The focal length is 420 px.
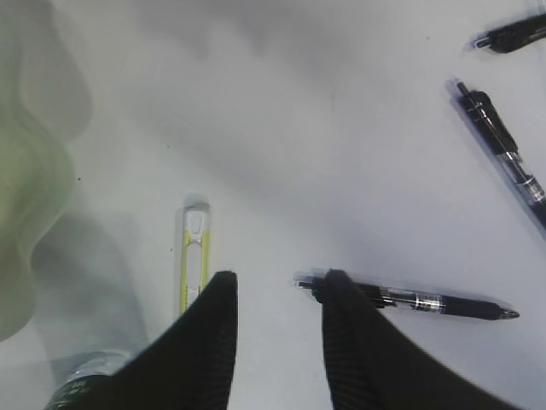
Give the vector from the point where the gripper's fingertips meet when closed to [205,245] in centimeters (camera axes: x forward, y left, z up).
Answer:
(14.0, 4.5, -0.2)

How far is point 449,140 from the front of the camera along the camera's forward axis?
26.8 cm

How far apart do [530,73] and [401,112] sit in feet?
0.281

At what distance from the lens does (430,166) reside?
269 mm

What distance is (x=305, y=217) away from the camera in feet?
0.873

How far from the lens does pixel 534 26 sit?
256 mm

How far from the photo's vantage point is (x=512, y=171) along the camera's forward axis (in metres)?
0.269

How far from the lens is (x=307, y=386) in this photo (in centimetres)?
27.8

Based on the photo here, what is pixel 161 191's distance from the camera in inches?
10.11

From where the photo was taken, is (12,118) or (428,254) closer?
(12,118)

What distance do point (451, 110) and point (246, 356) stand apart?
0.670 feet

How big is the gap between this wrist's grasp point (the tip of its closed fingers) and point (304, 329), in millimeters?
165

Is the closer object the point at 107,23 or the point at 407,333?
the point at 107,23

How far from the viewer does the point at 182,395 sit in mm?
64

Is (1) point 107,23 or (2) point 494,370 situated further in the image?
(2) point 494,370

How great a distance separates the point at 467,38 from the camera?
0.262m

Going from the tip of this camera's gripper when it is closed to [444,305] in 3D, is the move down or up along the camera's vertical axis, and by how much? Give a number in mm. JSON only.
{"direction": "down", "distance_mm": 42}

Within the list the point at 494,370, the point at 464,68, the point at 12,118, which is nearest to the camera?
the point at 12,118

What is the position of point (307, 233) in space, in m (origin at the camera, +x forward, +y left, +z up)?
(0.267, -0.021, -0.027)

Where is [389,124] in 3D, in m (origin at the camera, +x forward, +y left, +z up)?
(0.264, -0.072, 0.042)

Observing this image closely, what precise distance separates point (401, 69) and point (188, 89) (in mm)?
131

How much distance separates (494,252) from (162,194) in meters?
0.218

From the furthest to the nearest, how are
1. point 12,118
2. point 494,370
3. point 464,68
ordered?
point 494,370, point 464,68, point 12,118

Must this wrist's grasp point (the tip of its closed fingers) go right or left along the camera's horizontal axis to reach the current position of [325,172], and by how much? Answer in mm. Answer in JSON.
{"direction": "right", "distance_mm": 30}

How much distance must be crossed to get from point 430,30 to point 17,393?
34.0cm

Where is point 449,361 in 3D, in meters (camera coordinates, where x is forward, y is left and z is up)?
(0.284, -0.118, -0.114)

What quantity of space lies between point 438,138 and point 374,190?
52 mm
